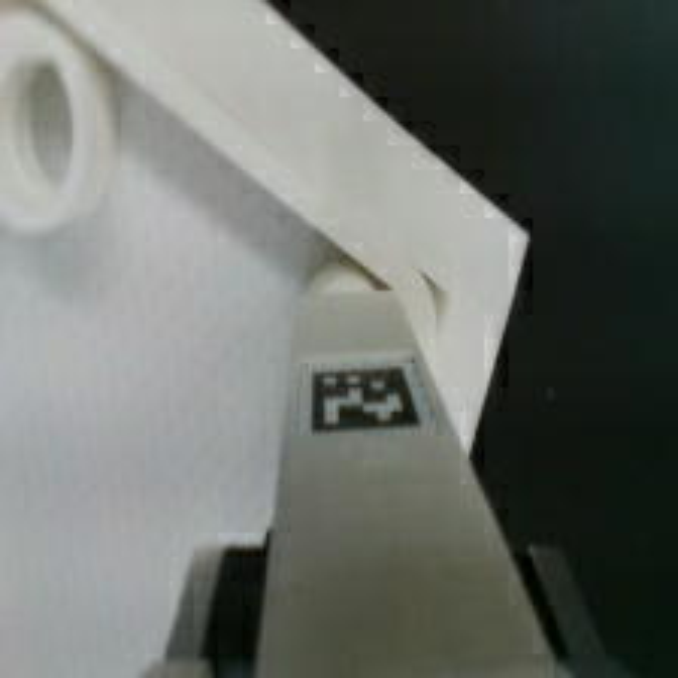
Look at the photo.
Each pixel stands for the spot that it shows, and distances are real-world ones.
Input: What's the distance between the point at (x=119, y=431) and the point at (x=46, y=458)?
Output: A string stretched from the point at (x=119, y=431) to the point at (x=46, y=458) would measure 2.6 centimetres.
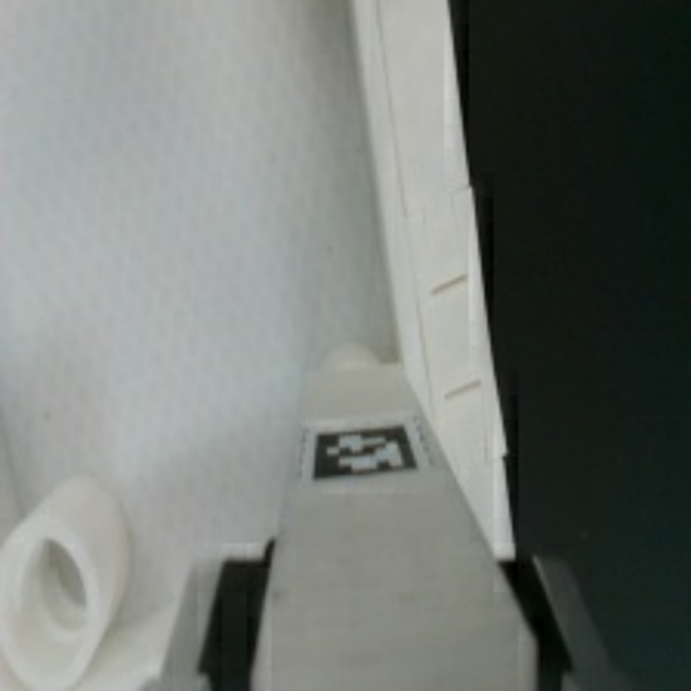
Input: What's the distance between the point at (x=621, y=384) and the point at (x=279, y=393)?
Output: A string stretched from the point at (x=621, y=384) to the point at (x=279, y=393) would measure 13.0 centimetres.
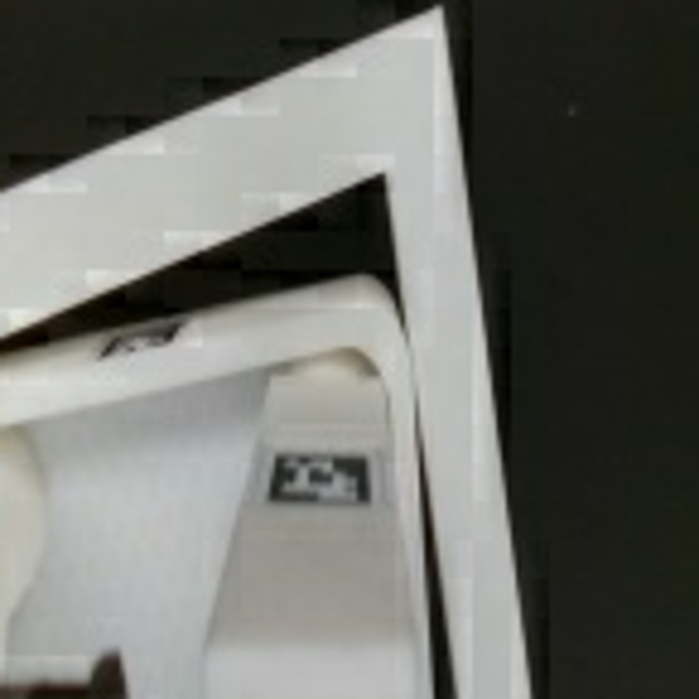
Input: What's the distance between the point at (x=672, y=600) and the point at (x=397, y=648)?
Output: A string stretched from the point at (x=672, y=600) to the point at (x=397, y=648) would measure 16.4 centimetres.
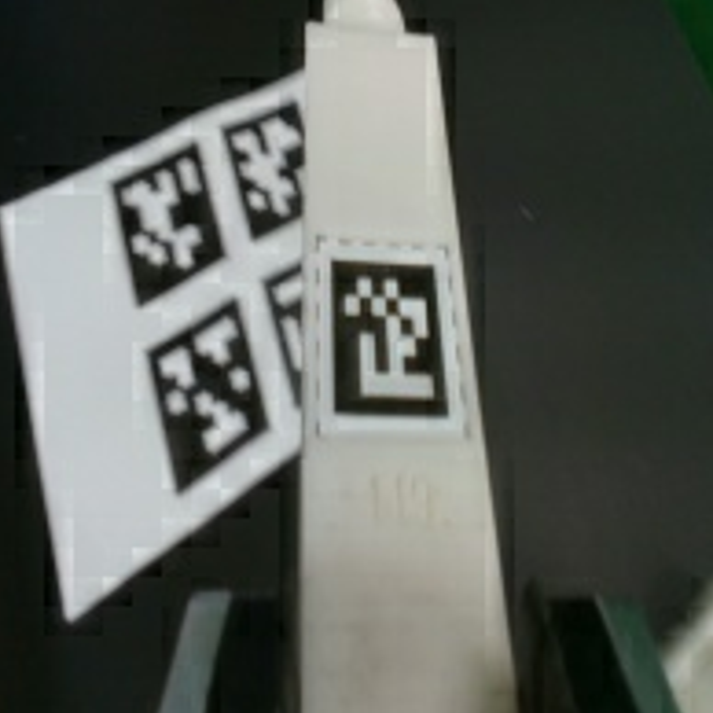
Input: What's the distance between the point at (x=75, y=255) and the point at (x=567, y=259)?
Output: A string stretched from the point at (x=75, y=255) to the point at (x=567, y=259) would measure 28.0 centimetres.
